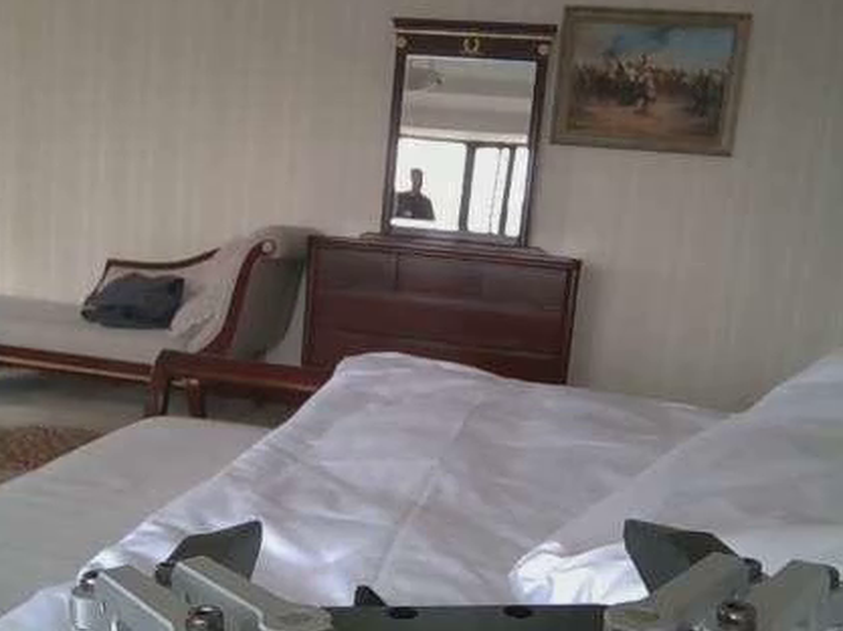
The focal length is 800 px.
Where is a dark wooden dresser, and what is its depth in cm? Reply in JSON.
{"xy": [490, 308], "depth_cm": 334.6}
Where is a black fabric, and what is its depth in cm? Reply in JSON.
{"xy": [130, 302], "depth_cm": 351.4}
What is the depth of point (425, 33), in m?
3.609
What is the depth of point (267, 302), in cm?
348.2
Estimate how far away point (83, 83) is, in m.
4.014
